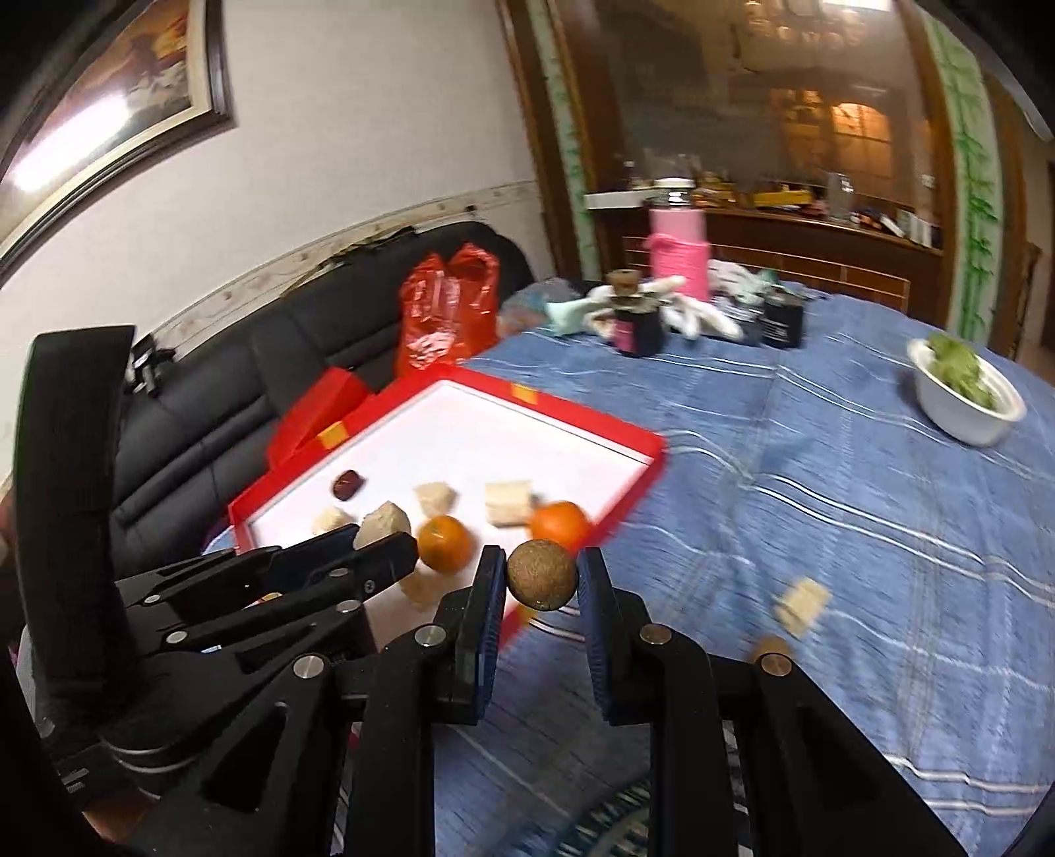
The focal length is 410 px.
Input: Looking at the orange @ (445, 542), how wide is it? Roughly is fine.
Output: 34 millimetres
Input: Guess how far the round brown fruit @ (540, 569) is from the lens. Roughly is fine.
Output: 112 millimetres
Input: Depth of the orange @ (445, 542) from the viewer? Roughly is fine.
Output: 223 millimetres
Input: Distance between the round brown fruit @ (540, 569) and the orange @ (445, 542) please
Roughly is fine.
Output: 125 millimetres
